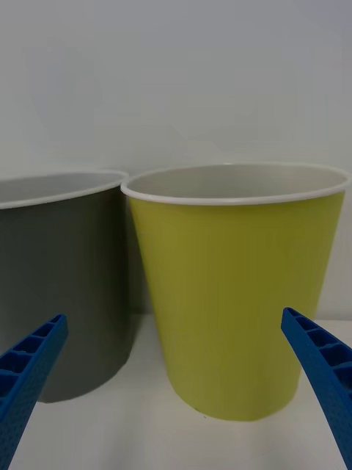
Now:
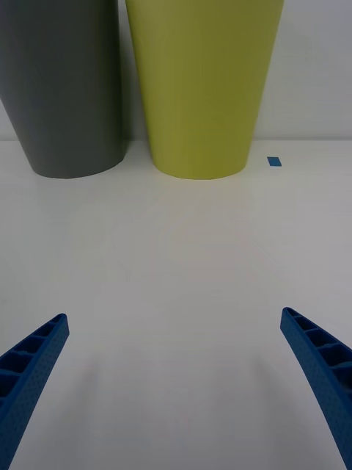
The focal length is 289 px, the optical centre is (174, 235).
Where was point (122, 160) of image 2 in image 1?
[127, 359]
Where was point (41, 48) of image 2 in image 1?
[13, 272]
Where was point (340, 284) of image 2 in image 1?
out of view
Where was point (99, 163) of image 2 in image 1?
[92, 378]
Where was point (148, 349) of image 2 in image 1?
out of view
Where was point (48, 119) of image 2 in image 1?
[22, 340]
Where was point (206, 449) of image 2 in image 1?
out of view
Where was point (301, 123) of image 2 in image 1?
out of view
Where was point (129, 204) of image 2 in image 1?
out of view
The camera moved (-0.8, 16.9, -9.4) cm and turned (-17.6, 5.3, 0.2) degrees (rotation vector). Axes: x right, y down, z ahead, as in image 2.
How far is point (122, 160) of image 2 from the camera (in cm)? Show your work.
Same point in image 1: (127, 359)
Lens distortion: small
Without the rotation = (127, 359) rotated by (17.6, -5.3, -0.2) degrees = (104, 265)
Parallax in y = 265 − 160 = 105 px
Pixels from centre = 265 − 235 = 30 px
Depth = (focal length × move down − pixels from centre × move ahead) / parallax = (289 × 16.9 − 30 × (-9.4)) / 105 = (4884.1 − (-282)) / 105 = 5166.1 / 105 = 49.2 cm
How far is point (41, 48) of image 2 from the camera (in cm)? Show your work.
Same point in image 1: (13, 272)
Lens distortion: small
Without the rotation = (13, 272) rotated by (17.6, -5.3, -0.2) degrees = (-26, 183)
Parallax in y = 183 − 48 = 135 px
Pixels from centre = 183 − 235 = -52 px
Depth = (focal length × move down − pixels from centre × move ahead) / parallax = (289 × 16.9 − (-52) × (-9.4)) / 135 = (4884.1 − 488.8) / 135 = 4395.3 / 135 = 32.6 cm
